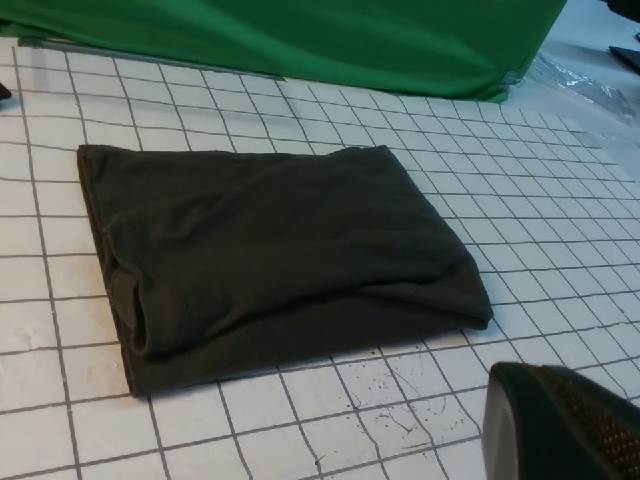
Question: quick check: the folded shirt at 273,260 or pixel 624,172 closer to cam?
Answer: the folded shirt at 273,260

